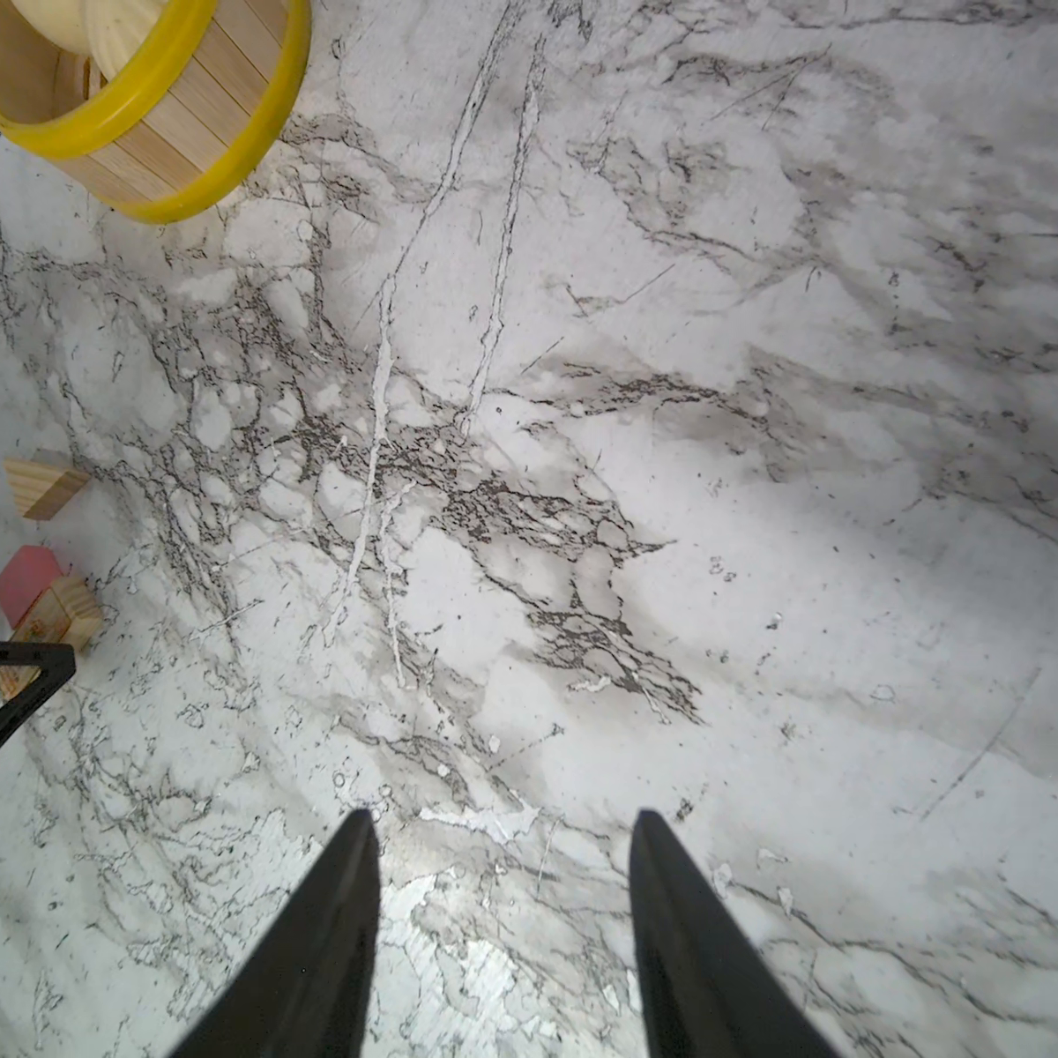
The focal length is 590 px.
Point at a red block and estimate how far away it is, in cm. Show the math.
Pixel: (29, 575)
Endpoints: (1, 606), (49, 551)
Size in the image = √((49 - 1)² + (606 - 551)²) = 73 px
True size ≈ 3.7 cm
Depth = focal length · true size / size in the image = 590 · 3.7 / 73 = 29.9 cm
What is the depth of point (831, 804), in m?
0.184
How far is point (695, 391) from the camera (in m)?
0.217
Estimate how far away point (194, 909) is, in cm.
25.9
